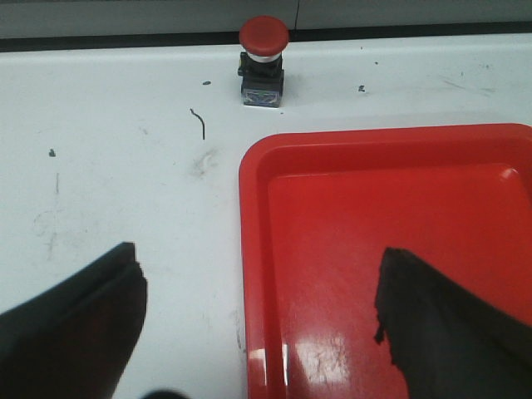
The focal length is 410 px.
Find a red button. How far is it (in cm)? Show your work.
Position in the image: (263, 36)
Edges: (239, 36), (288, 36)
Apparent size = 288 - 239 = 49 px
Physical size ~ 3.7 cm
Distance = focal length * physical size / apparent size = 410 * 3.7 / 49 = 31.0 cm
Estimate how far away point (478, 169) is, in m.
0.351
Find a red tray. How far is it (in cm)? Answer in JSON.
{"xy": [442, 193], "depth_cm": 34.1}
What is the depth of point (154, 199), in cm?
33.2
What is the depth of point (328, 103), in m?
0.380
